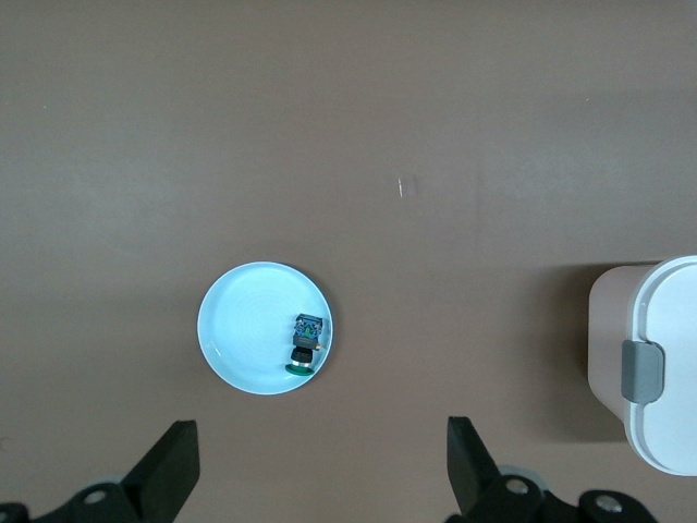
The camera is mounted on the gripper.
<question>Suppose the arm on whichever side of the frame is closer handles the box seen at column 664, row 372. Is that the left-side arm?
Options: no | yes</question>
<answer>no</answer>
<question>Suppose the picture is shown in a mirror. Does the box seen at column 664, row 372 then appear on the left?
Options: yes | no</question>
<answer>yes</answer>
